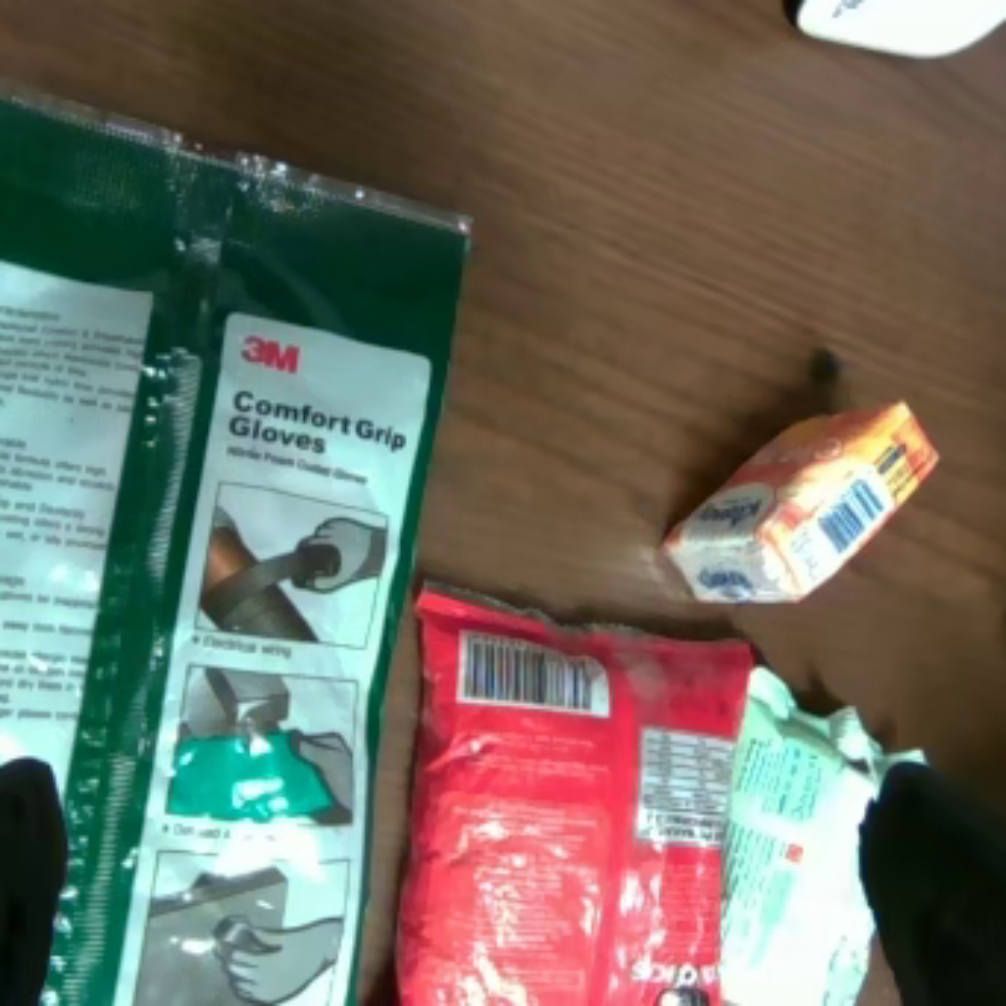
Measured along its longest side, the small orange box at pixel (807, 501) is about 8.7 centimeters.
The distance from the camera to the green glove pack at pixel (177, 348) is 25.4 centimeters.
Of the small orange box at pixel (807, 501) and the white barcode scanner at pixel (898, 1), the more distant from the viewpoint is the white barcode scanner.
